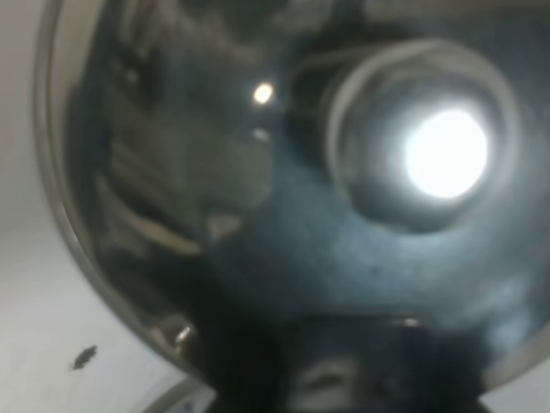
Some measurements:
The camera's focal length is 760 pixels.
Prompt: The spot at column 46, row 327 is how far from the camera in metres?
Response: about 0.23 m

Prompt: distance from camera to the spot at column 105, row 325 in metres?
Response: about 0.26 m

Prompt: How much distance separates the camera from the spot at column 34, row 184 in metres?
Response: about 0.19 m

Prompt: Is the spot at column 1, row 266 less than 0.1 m out from the lens? Write 1 for yes and 0 for no.
Response: 0

Prompt: Determine whether the spot at column 74, row 313 is located at a distance greater than 0.5 m from the camera. Write 1 for yes and 0 for no.
Response: 0

Prompt: quick check: the spot at column 30, row 53 or the spot at column 175, row 388 closer to cam?
Response: the spot at column 30, row 53

Prompt: Measure how far the spot at column 74, row 313 and the spot at column 34, row 184 are from each other. [metres]
Response: about 0.06 m

Prompt: How far are the spot at column 46, row 327 and the spot at column 105, row 325 from each other in metres?
Response: about 0.03 m

